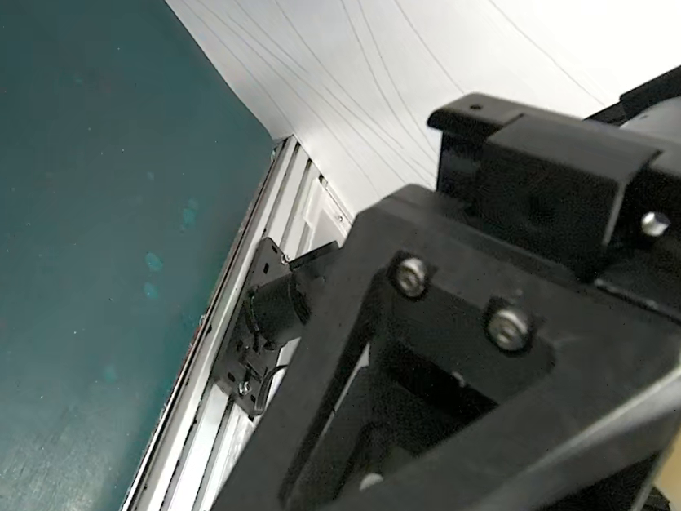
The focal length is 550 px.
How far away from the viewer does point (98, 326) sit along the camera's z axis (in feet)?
1.337

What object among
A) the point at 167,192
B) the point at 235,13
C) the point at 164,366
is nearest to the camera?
the point at 164,366

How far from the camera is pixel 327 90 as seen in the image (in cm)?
71.5

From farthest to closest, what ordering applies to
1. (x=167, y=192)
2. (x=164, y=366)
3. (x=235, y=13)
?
1. (x=235, y=13)
2. (x=167, y=192)
3. (x=164, y=366)

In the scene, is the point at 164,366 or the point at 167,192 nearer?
the point at 164,366

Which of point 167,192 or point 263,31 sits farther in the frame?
point 263,31

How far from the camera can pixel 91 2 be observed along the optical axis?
0.525 metres

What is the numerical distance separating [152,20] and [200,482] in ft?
1.502

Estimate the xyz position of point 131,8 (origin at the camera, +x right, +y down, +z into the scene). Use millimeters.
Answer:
(-224, -245, 574)

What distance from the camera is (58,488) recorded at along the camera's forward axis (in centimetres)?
34.1

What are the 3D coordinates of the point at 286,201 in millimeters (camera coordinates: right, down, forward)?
(-72, -64, 696)

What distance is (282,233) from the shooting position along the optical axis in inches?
26.13

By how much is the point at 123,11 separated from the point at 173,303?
0.298 m

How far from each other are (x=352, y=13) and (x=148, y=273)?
37.4cm

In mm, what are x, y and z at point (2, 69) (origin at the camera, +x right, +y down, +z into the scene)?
(-267, -137, 412)

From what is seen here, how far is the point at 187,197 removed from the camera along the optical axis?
55.0 cm

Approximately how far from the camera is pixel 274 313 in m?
0.543

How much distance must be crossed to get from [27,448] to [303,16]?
1.716 ft

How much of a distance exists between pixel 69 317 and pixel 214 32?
417mm

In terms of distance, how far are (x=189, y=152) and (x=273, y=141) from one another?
0.205m

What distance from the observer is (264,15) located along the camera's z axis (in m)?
0.658

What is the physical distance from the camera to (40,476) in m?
0.334
